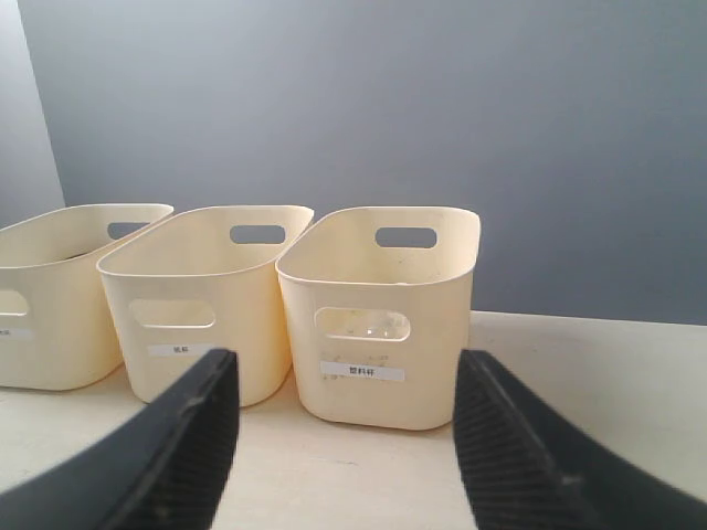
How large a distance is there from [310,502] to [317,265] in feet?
0.802

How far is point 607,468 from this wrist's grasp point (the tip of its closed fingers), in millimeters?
58

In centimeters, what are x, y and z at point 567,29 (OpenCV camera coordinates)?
(31.0, -30.6, 79.1)

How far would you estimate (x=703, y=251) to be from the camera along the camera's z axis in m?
0.839

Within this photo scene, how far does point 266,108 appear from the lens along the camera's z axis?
97.7 centimetres

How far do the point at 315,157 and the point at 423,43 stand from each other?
0.268 meters

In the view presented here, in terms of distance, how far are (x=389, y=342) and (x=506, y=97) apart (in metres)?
0.543

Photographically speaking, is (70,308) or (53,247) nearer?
(70,308)

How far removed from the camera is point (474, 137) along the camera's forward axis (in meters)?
0.882

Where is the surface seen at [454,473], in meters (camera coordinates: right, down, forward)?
(0.081, 0.183, 0.433)

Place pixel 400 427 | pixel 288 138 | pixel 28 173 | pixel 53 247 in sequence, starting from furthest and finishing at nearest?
1. pixel 28 173
2. pixel 288 138
3. pixel 53 247
4. pixel 400 427

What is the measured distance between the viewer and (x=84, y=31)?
1060 mm

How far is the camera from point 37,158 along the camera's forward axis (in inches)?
49.86

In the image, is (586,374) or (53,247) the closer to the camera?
(586,374)

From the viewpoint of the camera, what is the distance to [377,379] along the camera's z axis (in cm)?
46.5

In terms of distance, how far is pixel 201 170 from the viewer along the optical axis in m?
1.070

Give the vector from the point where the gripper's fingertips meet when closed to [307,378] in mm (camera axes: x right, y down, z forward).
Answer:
(-39, 92, 371)

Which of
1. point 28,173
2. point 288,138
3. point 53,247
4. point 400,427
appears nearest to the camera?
point 400,427

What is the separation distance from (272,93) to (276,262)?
1.822 ft

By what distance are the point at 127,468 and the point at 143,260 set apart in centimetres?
55.7

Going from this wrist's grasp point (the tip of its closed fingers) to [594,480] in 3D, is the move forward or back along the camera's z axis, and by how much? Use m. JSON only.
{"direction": "back", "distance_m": 0.049}

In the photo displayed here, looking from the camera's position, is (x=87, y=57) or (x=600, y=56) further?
(x=87, y=57)

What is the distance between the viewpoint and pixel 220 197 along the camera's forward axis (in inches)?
42.40

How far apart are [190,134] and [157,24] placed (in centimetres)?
19.9

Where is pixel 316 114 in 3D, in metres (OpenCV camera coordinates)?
(-0.061, -0.222, 0.950)

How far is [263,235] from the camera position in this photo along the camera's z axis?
30.47 inches

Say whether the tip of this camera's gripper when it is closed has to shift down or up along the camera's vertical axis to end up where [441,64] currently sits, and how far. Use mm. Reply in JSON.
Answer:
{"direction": "up", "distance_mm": 309}
